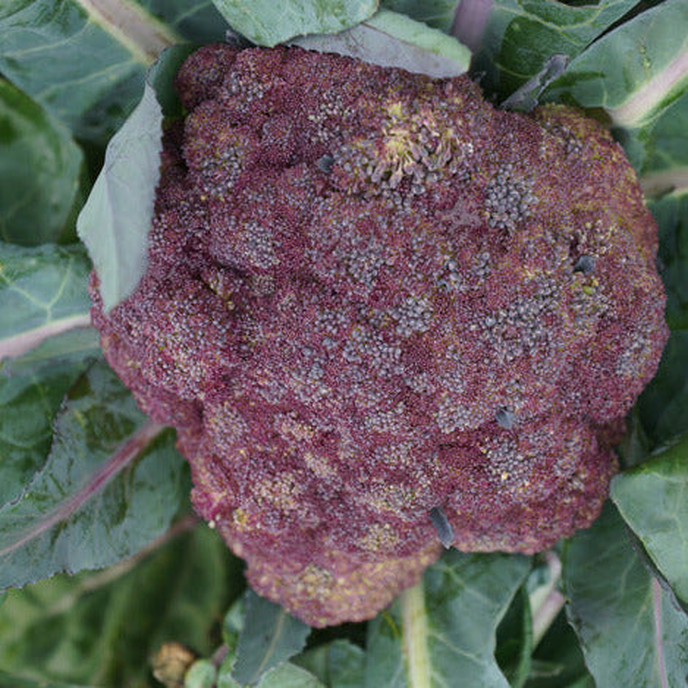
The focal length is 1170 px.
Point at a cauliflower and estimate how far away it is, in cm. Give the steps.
Location: (386, 319)
Endpoints: (254, 50), (496, 547)
Apparent span = √((496 − 254)² + (547 − 50)²) = 553 px
Physical span ≈ 16.5 cm
Distance from the camera = focal length × physical span ÷ apparent span = 1170 × 16.5 ÷ 553 = 34.9 cm
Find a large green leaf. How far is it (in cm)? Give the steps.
Location: (129, 185)
Endpoints: (106, 308), (170, 47)
Apparent span = √((170 − 106)² + (308 − 47)²) = 269 px
Physical span ≈ 7.3 cm
Distance from the camera = focal length × physical span ÷ apparent span = 1170 × 7.3 ÷ 269 = 31.8 cm
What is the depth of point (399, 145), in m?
0.329
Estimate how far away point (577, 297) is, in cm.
34.8
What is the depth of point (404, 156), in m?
0.330
